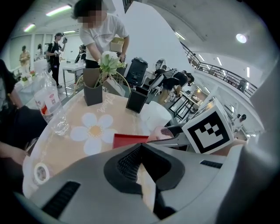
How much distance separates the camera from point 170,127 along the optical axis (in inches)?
8.49

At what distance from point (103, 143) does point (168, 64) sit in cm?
370.3

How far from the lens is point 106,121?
260mm

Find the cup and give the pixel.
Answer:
(163, 131)

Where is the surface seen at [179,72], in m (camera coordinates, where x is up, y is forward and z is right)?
(0.860, 1.204, 0.863)

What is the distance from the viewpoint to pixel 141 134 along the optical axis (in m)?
0.28

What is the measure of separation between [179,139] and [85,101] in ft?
1.38

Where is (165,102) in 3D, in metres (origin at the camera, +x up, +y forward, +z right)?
(0.361, 2.603, 1.056)

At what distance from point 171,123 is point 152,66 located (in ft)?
10.17

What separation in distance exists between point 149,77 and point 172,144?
295.7 cm

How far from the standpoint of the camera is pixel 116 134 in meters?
0.22

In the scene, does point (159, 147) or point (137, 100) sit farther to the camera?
point (137, 100)

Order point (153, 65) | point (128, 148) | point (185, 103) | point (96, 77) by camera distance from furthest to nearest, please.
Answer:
point (153, 65), point (185, 103), point (96, 77), point (128, 148)

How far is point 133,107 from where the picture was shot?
0.36 meters

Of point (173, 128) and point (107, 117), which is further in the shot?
point (107, 117)

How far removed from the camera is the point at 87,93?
0.790 feet

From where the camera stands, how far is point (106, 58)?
10.00 inches

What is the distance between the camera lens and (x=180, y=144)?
112 mm
